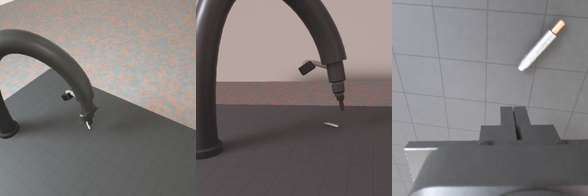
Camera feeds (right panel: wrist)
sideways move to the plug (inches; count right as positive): 1
